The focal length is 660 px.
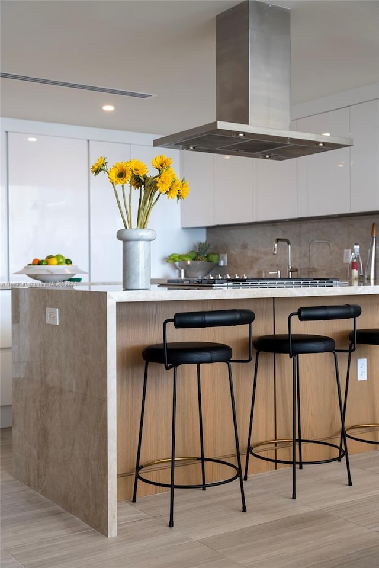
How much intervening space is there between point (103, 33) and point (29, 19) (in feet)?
1.36

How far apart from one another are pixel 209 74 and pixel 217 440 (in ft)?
8.11

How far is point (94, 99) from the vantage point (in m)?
5.15

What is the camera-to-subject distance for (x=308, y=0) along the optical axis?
3307 millimetres

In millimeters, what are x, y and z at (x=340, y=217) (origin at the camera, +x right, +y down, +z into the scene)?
(1224, -539, 5387)

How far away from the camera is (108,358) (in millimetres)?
2605

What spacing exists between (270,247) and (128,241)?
3.38 metres

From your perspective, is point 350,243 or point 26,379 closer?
point 26,379

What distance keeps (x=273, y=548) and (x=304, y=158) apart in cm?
354

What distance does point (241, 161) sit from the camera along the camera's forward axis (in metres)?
6.04

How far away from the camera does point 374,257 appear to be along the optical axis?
16.5ft

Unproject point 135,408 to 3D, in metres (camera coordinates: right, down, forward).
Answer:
(-0.25, 0.57, 3.06)

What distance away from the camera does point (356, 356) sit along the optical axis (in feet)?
12.6

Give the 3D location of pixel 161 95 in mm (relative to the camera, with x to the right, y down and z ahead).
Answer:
(-211, -1415, 4969)

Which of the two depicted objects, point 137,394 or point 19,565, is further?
point 137,394

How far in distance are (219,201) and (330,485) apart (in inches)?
142

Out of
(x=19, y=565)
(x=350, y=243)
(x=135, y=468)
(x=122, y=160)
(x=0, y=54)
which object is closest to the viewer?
(x=19, y=565)

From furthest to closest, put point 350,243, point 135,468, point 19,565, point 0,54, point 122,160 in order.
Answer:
point 122,160, point 350,243, point 0,54, point 135,468, point 19,565

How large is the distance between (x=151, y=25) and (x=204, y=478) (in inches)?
94.2

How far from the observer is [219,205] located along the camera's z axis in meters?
6.32

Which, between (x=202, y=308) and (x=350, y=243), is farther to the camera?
(x=350, y=243)

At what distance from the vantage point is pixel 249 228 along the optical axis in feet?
21.3

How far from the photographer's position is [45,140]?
6066mm
